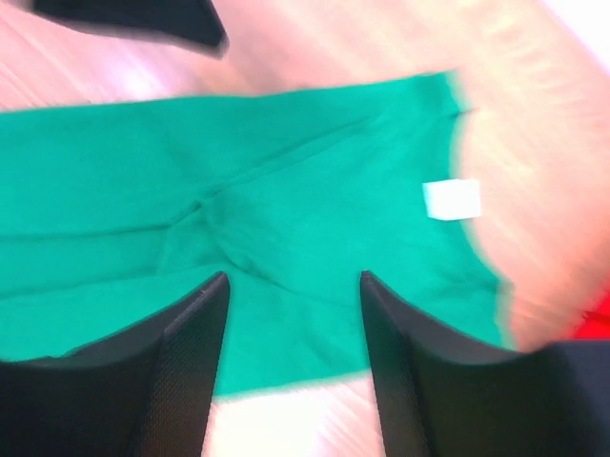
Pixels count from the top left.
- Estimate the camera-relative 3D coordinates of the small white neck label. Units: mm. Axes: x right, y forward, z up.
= (125, 322, 27)
